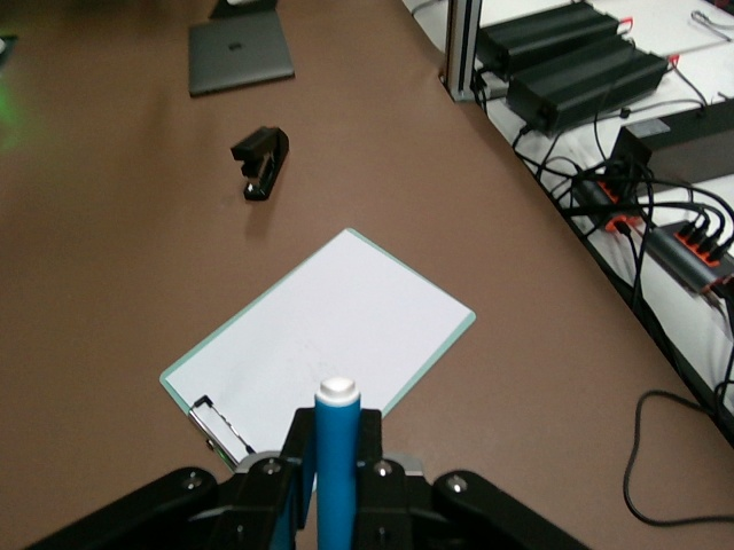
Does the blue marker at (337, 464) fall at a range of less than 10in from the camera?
Yes.

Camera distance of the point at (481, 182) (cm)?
66.7cm.

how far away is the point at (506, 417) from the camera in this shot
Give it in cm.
45.3cm.

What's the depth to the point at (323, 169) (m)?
0.711m.

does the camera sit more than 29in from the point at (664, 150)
No.

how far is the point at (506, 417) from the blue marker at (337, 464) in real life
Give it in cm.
34.7cm.

